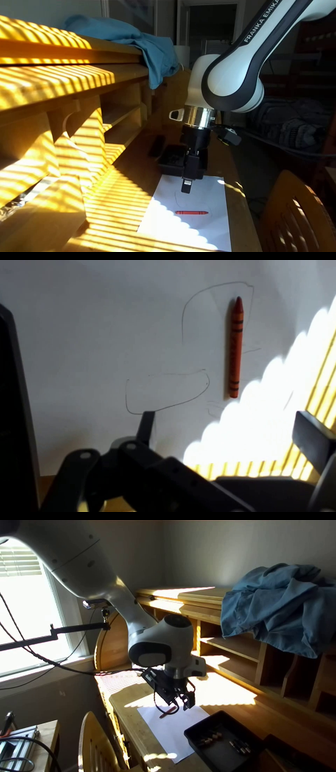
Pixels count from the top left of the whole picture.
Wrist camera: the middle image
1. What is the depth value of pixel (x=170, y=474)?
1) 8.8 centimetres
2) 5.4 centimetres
1)
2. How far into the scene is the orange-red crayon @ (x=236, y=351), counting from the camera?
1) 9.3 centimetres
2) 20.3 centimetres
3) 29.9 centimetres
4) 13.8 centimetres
2)
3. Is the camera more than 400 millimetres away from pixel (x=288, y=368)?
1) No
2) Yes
1)
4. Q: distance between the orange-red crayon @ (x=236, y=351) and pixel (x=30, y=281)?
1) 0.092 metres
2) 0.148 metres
2)
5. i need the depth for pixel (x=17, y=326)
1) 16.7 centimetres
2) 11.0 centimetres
1)
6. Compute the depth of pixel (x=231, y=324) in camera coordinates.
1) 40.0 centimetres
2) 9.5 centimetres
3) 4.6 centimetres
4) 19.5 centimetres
4)
